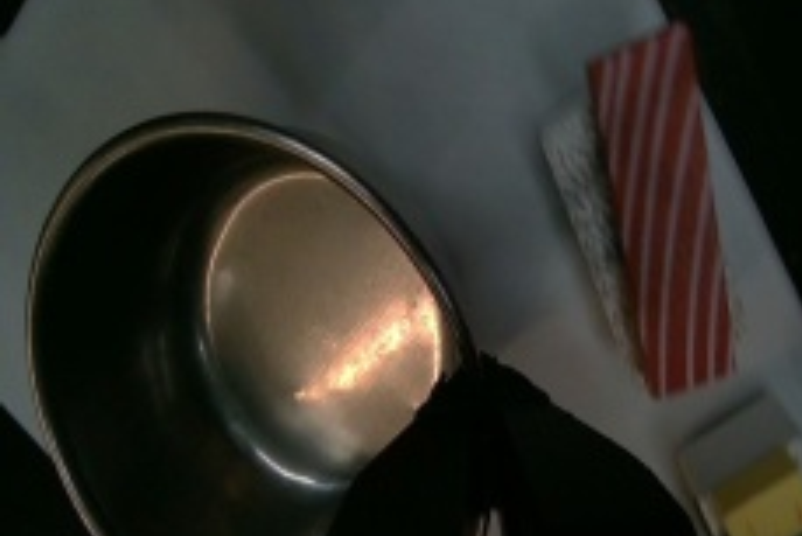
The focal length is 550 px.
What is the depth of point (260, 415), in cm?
17.0
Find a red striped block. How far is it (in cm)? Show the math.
Position in the image: (667, 208)
Edge pixels: (572, 227), (713, 202)
Span in the image = sqrt((713 - 572)^2 + (227 - 202)^2) = 143 px
Physical span ≈ 4.0 cm
Distance from the camera = focal length * physical span / span in the image = 550 * 4.0 / 143 = 15.4 cm
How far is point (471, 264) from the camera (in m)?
0.200
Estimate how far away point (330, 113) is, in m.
0.190
